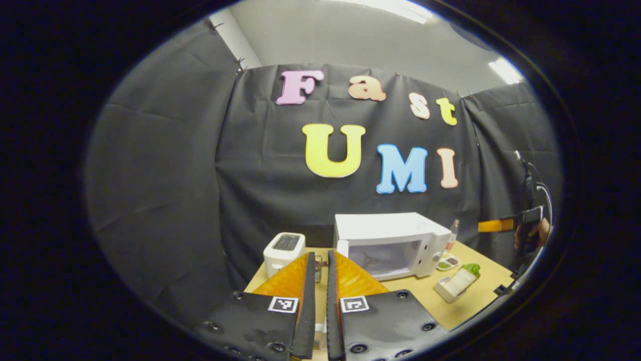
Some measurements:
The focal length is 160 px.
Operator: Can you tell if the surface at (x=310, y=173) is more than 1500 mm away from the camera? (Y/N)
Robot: N.
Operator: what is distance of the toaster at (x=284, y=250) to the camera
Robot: ~527 mm.
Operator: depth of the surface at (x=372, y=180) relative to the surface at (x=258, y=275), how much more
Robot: ~333 mm.
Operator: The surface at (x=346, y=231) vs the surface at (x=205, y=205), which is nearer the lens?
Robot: The surface at (x=346, y=231).
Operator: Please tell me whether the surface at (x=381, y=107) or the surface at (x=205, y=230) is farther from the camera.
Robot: The surface at (x=381, y=107).
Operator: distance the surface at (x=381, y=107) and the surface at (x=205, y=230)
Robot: ~1343 mm.
